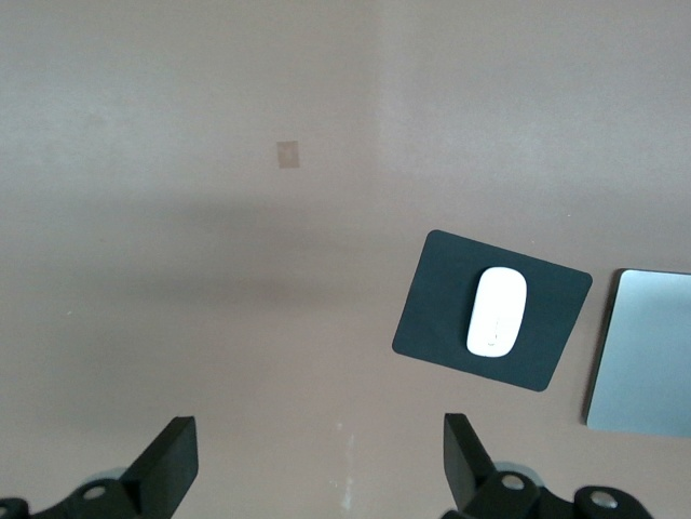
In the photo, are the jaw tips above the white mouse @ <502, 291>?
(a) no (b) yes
a
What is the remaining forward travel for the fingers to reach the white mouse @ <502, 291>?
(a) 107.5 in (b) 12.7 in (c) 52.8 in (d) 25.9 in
b
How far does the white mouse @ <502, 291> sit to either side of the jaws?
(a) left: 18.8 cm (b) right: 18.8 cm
b
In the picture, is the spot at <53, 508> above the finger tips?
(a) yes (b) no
b
